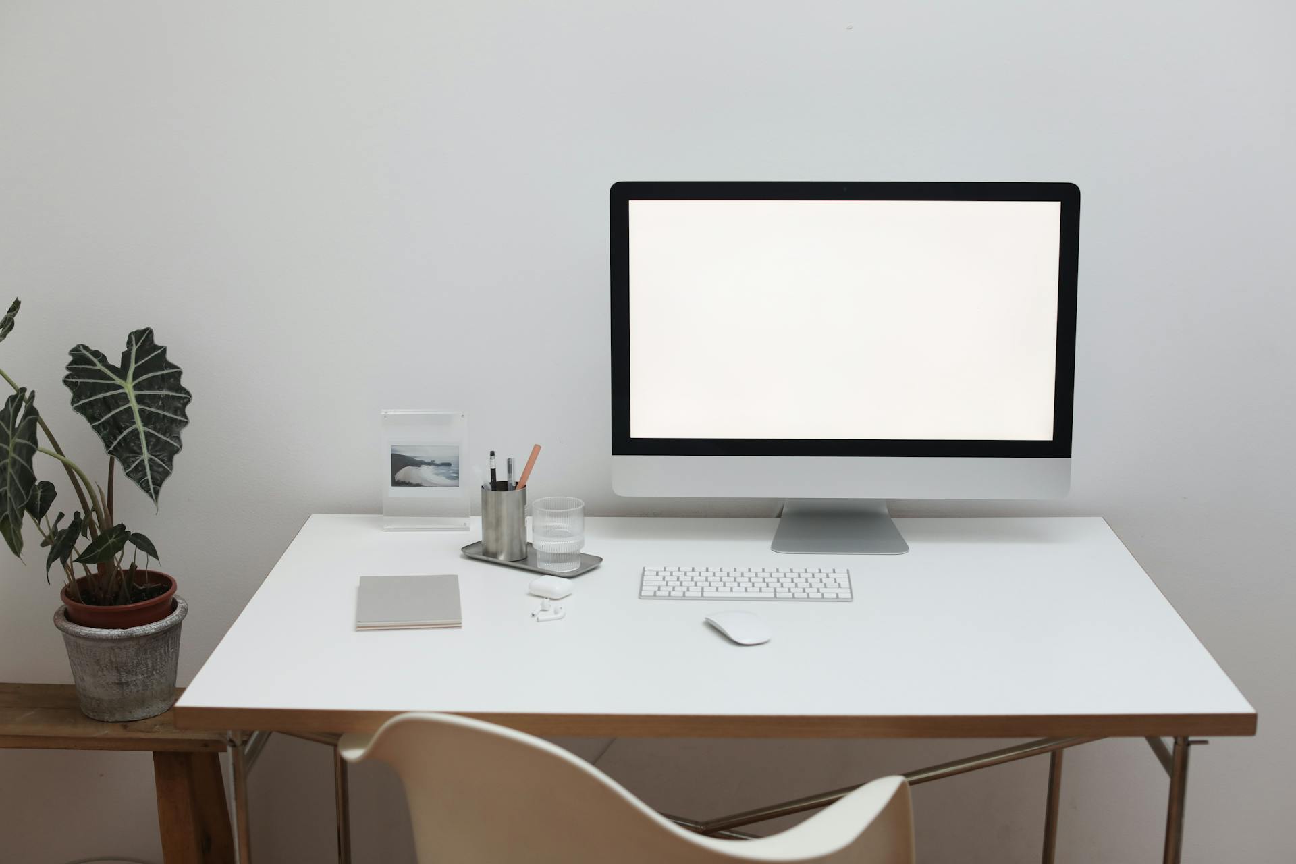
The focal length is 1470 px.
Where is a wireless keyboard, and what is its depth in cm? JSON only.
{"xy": [745, 584], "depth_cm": 190.7}
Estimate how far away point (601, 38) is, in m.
2.120
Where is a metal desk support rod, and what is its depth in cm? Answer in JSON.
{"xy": [911, 777], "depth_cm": 204.6}
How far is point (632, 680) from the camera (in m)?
1.668
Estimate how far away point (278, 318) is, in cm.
220.1
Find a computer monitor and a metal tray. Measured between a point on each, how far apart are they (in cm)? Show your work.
Computer monitor: pixel (844, 346), depth ≈ 201.7 cm
Metal tray: pixel (530, 561), depth ≈ 200.9 cm
Gap across the image ≈ 51.9 cm
Depth gap = 201.7 - 200.9 = 0.8 cm
Total distance = √(gap across the image² + depth gap²) = √(51.9² + 0.8²) = 51.9 cm
